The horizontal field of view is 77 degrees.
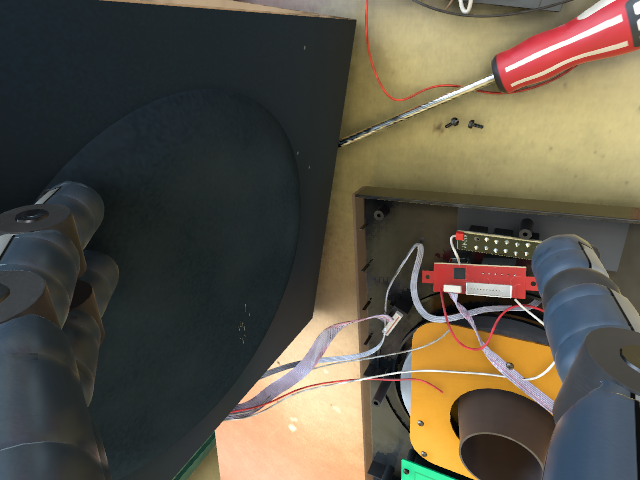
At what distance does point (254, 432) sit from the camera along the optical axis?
57.6 cm

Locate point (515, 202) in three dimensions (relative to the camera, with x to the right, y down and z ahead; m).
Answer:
(0.127, -0.024, 0.261)

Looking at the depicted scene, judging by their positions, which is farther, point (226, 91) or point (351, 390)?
point (351, 390)

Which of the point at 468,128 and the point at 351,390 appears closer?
the point at 468,128

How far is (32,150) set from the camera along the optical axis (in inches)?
4.66

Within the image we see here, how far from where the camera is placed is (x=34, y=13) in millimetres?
107

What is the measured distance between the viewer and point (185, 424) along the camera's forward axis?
0.771ft

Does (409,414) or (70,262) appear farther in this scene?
(409,414)

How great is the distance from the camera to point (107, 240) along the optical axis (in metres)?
0.14

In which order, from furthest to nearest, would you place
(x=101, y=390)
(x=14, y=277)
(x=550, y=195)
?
(x=550, y=195)
(x=101, y=390)
(x=14, y=277)

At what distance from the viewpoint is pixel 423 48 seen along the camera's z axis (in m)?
0.27

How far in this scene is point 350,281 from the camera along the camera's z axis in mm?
382

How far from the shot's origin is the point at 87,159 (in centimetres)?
13.3

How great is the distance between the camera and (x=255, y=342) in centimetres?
28.4

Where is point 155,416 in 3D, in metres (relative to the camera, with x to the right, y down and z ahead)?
(-0.085, 0.091, 0.207)

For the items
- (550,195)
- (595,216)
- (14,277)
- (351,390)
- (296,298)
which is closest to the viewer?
(14,277)

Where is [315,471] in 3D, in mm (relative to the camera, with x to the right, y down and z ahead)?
(-6, 313, 543)

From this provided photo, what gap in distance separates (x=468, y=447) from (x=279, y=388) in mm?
162

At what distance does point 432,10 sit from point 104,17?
8.29 inches

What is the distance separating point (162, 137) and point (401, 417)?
14.08 inches

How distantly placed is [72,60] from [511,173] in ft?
0.85

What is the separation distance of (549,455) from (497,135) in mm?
245

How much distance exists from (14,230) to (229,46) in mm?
124
